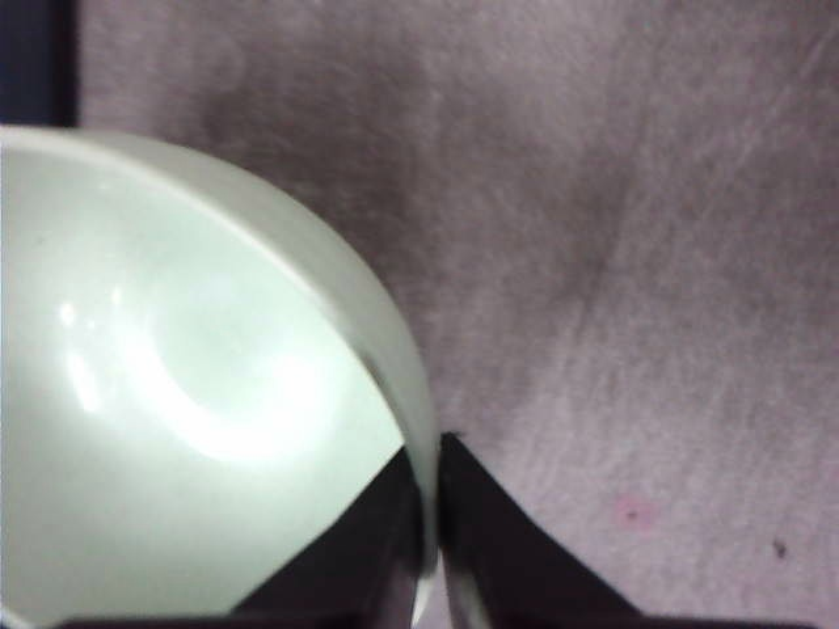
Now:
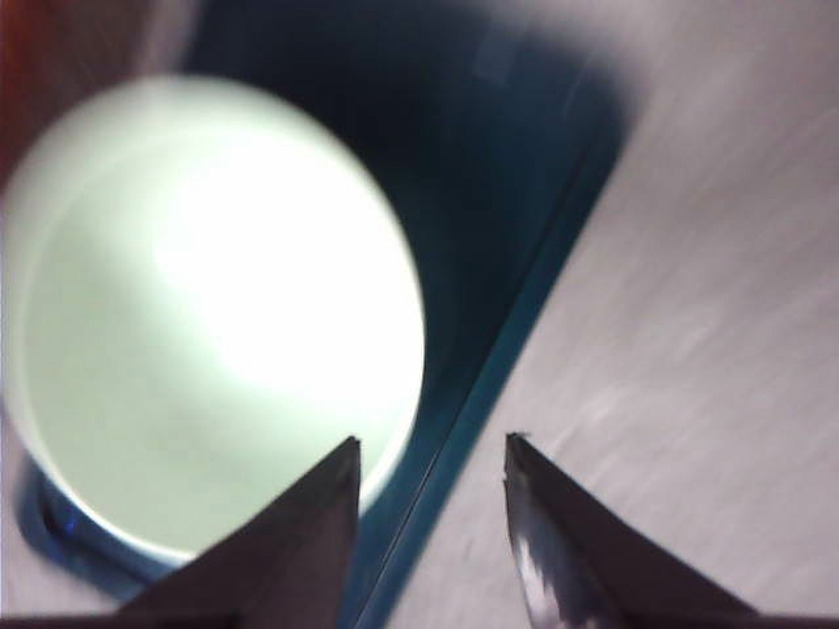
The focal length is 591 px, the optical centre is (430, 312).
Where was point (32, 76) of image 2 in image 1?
out of view
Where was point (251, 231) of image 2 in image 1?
out of view
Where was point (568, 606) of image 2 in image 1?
on the gripper
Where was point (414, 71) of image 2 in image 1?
out of view
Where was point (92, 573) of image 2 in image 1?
out of view
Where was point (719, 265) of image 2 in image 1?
out of view
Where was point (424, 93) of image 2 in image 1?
out of view
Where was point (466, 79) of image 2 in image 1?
out of view
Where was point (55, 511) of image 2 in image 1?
out of view
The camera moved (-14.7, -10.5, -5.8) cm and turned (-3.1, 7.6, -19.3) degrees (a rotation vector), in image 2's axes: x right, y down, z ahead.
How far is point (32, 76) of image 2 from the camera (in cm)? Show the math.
In image 1: out of view, so can't triangulate
Depth by eye ≈ 22.3 cm
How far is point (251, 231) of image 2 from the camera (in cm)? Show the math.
In image 1: out of view, so can't triangulate
Depth by eye ≈ 20.6 cm
